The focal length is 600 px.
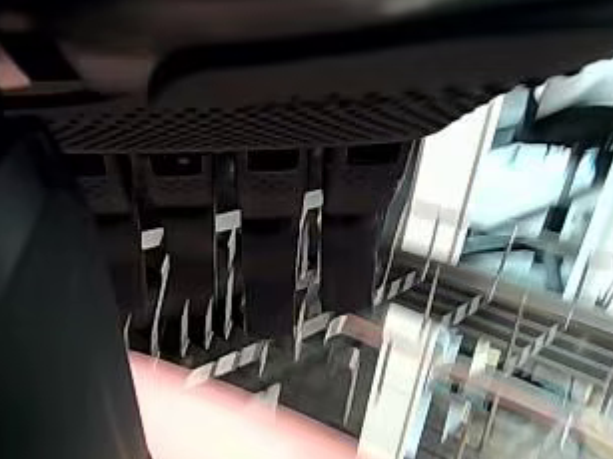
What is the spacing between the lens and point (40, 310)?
5.1 centimetres

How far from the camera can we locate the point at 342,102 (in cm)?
7.2

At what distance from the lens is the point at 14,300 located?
48mm

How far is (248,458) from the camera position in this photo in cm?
8.1

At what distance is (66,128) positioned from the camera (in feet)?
0.211

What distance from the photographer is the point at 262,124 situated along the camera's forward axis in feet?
0.251

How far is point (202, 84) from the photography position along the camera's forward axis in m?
0.059

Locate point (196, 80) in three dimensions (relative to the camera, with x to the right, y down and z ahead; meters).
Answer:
(-0.010, -0.013, 0.057)

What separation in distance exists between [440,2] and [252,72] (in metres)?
0.016

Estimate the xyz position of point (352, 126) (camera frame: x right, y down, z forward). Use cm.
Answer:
(0.6, -1.3, 8.3)

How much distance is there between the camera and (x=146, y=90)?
0.189ft

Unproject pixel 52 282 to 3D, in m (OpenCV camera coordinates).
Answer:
(-0.023, 0.005, 0.052)

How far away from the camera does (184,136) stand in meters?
0.076
